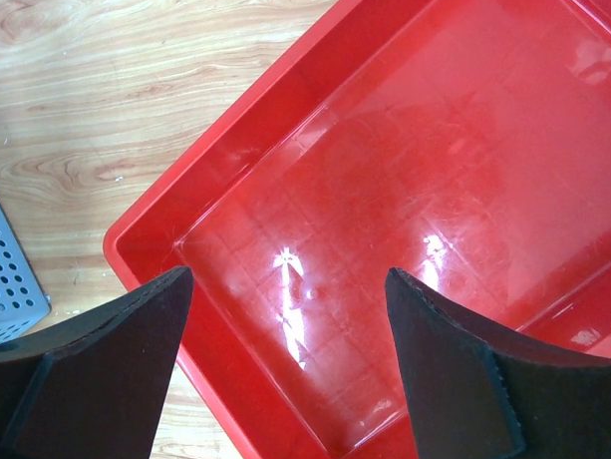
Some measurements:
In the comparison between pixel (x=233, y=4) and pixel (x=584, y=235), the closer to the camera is pixel (x=584, y=235).
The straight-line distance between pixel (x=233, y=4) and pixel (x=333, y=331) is 33.1 centimetres.
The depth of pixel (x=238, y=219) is 37.0 centimetres.
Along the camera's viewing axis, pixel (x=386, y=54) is 33.9 centimetres out.
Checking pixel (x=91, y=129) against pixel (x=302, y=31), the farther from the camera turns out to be pixel (x=91, y=129).
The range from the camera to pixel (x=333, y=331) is 34.6 centimetres.
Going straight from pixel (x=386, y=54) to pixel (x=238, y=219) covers 20.0 centimetres.
